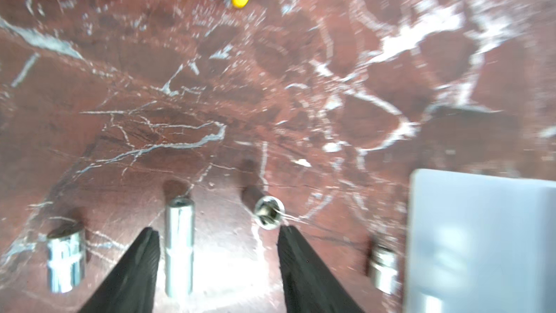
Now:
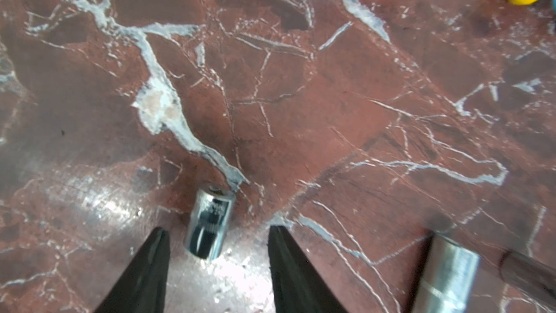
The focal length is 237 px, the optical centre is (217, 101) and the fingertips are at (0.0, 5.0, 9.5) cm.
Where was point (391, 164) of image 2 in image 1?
[117, 158]
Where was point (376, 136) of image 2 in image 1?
[95, 140]
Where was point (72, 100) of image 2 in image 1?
out of view
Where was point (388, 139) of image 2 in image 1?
[108, 139]
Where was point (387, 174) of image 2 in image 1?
[116, 168]
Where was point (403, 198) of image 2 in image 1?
[138, 182]
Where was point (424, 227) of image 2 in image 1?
[165, 198]
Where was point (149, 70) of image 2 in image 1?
out of view
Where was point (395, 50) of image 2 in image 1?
[90, 63]
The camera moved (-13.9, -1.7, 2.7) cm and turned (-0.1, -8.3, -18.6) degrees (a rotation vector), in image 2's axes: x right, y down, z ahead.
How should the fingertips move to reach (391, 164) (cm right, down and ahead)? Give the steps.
Same point in image 1: (117, 158)
Lens distortion: small
With the camera's turn undone = (117, 158) rotated by (0.1, 8.3, 18.6) degrees = (143, 127)
Disparity in x = 143 - 391 = -248 px
Pixels from centre = 143 - 217 = -74 px
Depth = (focal length * move right - pixels from centre * move ahead) / disparity = (237 * (-13.9) - (-74) * 2.7) / (-248) = (-3294.3 - (-199.8)) / (-248) = -3094.5 / (-248) = 12.5 cm
Right of the camera ≈ 9.2 cm
Down from the camera ≈ 3.1 cm
From the fingertips = (right, down, depth) - fingertips = (9.2, 3.1, 12.5) - (0.0, 5.0, 9.5) = (9.2, -1.9, 3.0) cm
Between the fingers? no
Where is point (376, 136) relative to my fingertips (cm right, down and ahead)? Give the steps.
Same point in image 1: (95, 140)
Lens distortion: small
With the camera's turn undone = (95, 140) rotated by (0.1, 8.3, 18.6) degrees = (130, 104)
Disparity in x = 130 - 376 = -246 px
Pixels from centre = 130 - 217 = -87 px
Depth = (focal length * move right - pixels from centre * move ahead) / disparity = (237 * (-13.9) - (-87) * 2.7) / (-246) = (-3294.3 - (-234.9)) / (-246) = -3059.4 / (-246) = 12.4 cm
Right of the camera = (x - centre x) * depth / focal length = (376 - 217) * 12.4 / 237 = 8.3 cm
Down from the camera = (y - centre y) * depth / focal length = (136 - 101) * 12.4 / 237 = 1.8 cm
From the fingertips = (right, down, depth) - fingertips = (8.3, 1.8, 12.4) - (0.0, 5.0, 9.5) = (8.3, -3.2, 2.9) cm
Between the fingers? no
